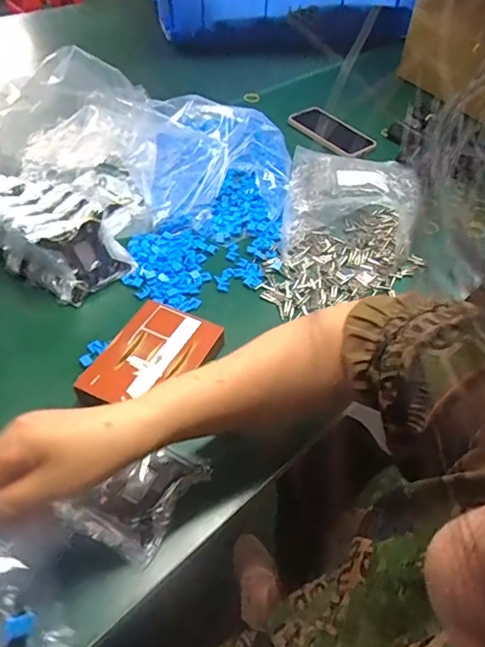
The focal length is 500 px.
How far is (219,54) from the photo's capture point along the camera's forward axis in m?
1.215

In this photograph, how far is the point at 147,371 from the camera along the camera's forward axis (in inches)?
21.03

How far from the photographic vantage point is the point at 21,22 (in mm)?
1186

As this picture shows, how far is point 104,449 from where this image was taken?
1.190 ft

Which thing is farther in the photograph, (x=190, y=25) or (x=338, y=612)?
(x=190, y=25)

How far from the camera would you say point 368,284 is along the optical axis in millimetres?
661

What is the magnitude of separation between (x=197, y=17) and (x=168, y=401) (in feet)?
3.570

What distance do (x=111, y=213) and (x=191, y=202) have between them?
0.382 feet

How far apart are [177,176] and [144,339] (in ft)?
1.089

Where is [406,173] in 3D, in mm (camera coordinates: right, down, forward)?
(281, -255, 827)

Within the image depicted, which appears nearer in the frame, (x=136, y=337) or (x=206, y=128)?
(x=136, y=337)

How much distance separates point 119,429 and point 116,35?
1153mm

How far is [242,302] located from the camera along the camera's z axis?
64.4cm

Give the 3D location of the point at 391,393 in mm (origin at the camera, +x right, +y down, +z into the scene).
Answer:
(116, 54, 377)

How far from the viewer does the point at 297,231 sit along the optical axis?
71.5 cm

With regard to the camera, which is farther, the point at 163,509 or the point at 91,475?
the point at 163,509

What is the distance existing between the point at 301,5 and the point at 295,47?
0.289 feet

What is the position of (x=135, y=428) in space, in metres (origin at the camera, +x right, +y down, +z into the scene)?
(-0.077, 0.078, 0.374)

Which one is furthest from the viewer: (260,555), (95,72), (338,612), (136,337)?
(260,555)

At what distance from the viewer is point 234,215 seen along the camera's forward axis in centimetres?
74.7

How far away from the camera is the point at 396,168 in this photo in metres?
0.833

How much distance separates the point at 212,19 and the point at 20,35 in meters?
0.448

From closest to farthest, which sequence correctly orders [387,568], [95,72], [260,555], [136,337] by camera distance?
[387,568] < [136,337] < [95,72] < [260,555]
